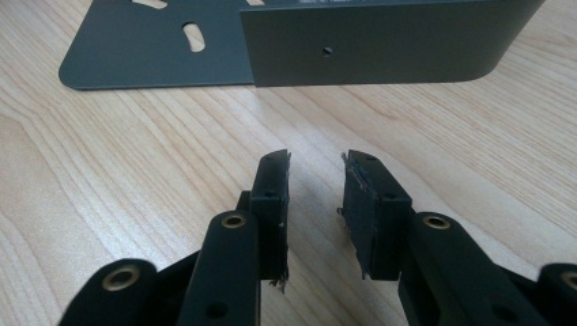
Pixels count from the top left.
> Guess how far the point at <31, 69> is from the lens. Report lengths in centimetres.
Roughly 15.5 cm.
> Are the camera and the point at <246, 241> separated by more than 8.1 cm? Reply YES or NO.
NO
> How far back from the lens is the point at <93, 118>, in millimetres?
I'd say 137 mm.
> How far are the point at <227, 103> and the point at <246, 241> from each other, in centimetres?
Estimated: 8.8 cm.
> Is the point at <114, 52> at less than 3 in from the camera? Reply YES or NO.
NO
